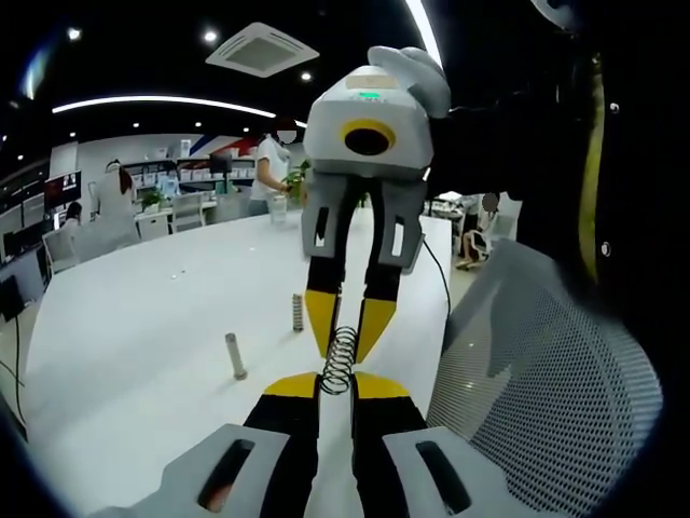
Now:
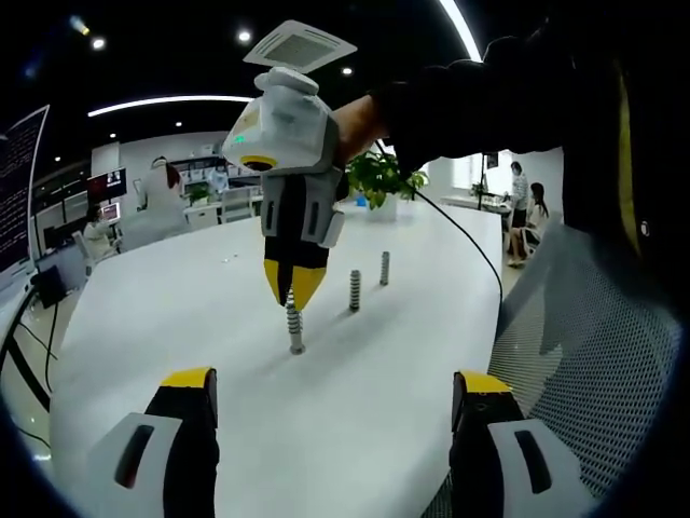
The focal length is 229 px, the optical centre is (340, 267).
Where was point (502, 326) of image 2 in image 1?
[449, 341]
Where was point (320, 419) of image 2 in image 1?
hidden
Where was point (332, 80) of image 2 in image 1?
[291, 85]
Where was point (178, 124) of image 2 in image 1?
[135, 125]
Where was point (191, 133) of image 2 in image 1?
[147, 134]
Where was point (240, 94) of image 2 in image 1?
[199, 96]
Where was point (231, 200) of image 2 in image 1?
[182, 206]
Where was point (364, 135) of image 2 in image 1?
moved
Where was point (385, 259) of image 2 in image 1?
hidden
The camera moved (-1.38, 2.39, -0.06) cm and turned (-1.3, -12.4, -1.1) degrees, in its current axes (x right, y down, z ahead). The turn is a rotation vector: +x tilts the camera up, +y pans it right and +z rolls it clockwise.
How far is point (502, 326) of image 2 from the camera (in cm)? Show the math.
Same point in image 1: (449, 341)
Lens distortion: too large to triangulate
Depth ≈ 27.9 cm
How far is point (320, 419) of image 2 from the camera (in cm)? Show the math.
Same point in image 1: hidden, so can't triangulate
Depth ≈ 16.2 cm
